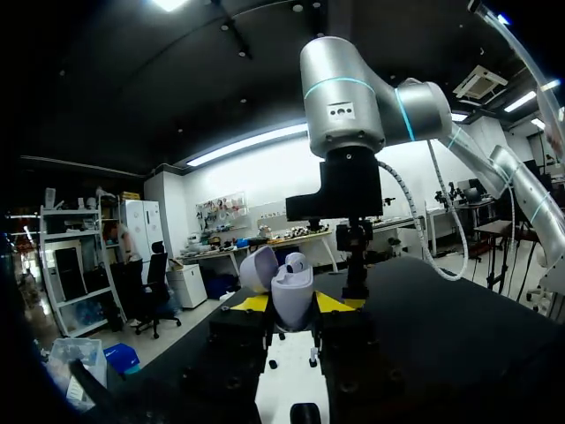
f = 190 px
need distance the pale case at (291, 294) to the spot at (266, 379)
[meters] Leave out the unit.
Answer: 0.207
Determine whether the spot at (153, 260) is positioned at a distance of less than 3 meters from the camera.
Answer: yes
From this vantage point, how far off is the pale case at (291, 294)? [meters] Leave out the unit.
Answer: 0.095
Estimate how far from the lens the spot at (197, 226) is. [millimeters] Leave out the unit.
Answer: 3445
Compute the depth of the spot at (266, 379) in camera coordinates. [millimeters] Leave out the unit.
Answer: 189
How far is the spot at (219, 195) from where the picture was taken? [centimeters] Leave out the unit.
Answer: 337.1
